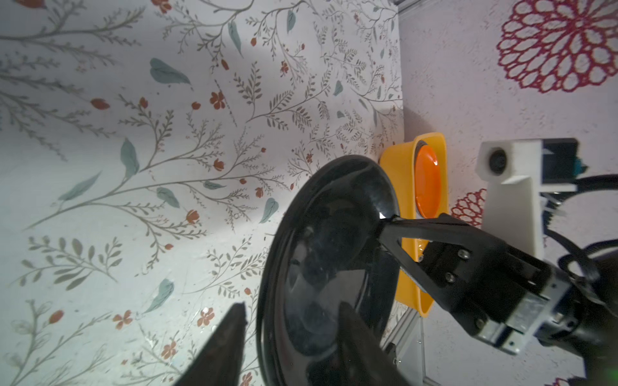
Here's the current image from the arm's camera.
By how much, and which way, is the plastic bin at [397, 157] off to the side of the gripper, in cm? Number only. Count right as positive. 21.2
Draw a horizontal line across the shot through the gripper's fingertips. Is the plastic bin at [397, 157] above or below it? above
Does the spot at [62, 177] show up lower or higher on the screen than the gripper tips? higher
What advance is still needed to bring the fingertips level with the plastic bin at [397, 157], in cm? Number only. 33.4
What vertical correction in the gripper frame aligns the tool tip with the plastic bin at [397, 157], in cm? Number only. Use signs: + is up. -4.2
